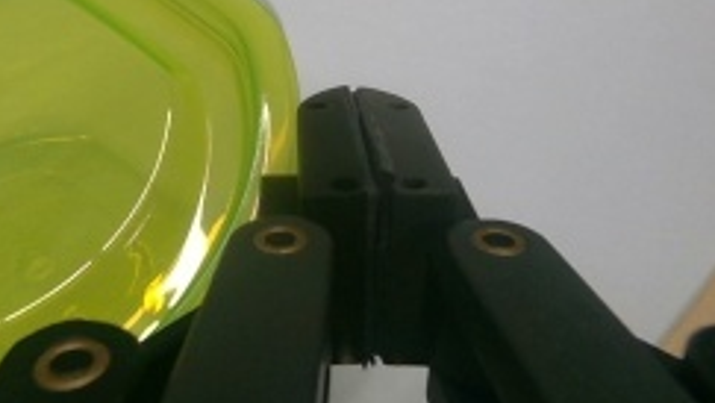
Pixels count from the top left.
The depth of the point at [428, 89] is 189 millimetres.
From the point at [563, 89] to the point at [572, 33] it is 25 millimetres.
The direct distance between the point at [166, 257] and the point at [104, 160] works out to 33 millimetres.
